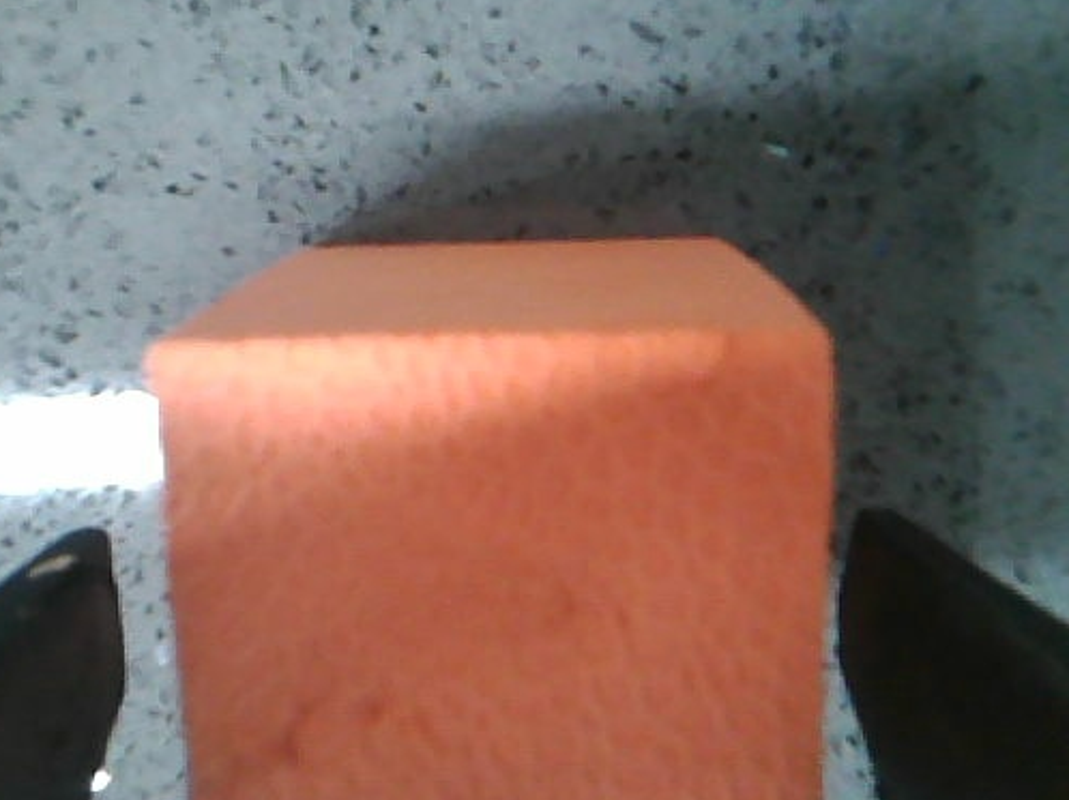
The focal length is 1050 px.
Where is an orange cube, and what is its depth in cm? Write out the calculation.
Pixel: (496, 492)
Edge pixels: (170, 544), (827, 544)
Size in pixels = 827 - 170 = 657 px
True size ≈ 5.9 cm
Distance = focal length · true size / size in pixels = 1050 · 5.9 / 657 = 9.4 cm
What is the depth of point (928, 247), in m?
0.150
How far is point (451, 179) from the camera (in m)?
0.152
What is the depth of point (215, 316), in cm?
10.4
